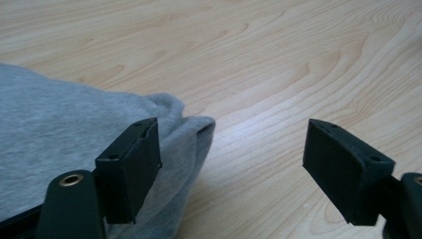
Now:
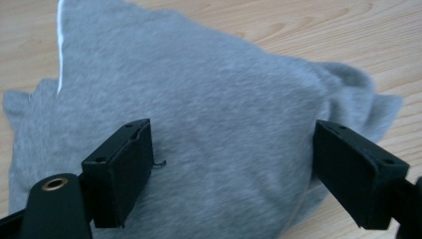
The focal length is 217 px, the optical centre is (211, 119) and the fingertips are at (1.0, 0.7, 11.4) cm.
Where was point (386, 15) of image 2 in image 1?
[259, 33]
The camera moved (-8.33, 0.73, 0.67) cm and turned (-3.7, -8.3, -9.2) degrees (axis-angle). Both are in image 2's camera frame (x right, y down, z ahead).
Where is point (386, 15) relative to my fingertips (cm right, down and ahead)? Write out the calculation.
Match in image 1: (259, 33)
Lens distortion: small
With the camera's turn undone = (259, 33) rotated by (3.7, 8.3, 9.2) degrees = (311, 24)
Parallax in x = 311 - 386 = -75 px
Pixels from centre = 311 - 211 = 100 px
Depth = (focal length × move right - pixels from centre × move ahead) / parallax = (217 × (-8.33) - 100 × 0.67) / (-75) = (-1807.61 - 67) / (-75) = -1874.61 / (-75) = 25.0 cm
Right of the camera ≈ 20.4 cm
Down from the camera ≈ -12.2 cm
From the fingertips = (right, down, depth) - fingertips = (20.4, -12.2, 25.0) - (1.0, 0.7, 11.4) = (19.4, -12.9, 13.6) cm
Is that point where the fingertips would close? no
